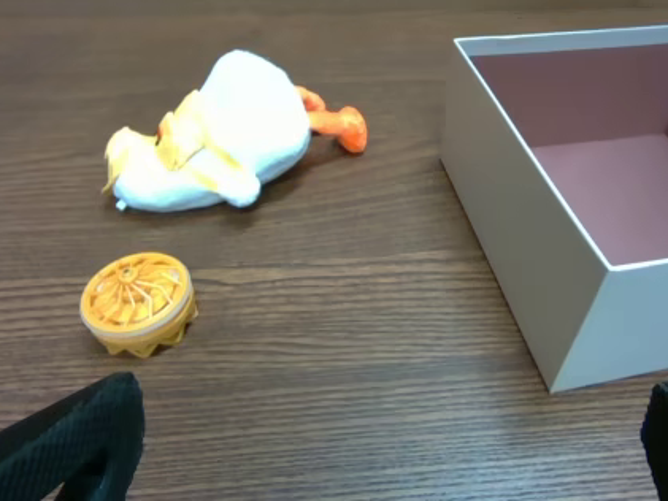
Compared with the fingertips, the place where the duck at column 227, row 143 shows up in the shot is higher.
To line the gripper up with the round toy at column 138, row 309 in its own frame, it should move 4.8 inches left and 2.9 inches down.
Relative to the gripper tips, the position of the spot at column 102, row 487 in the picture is lower.
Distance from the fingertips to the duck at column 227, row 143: 9.5 inches.
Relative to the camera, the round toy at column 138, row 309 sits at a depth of 9.6 inches.
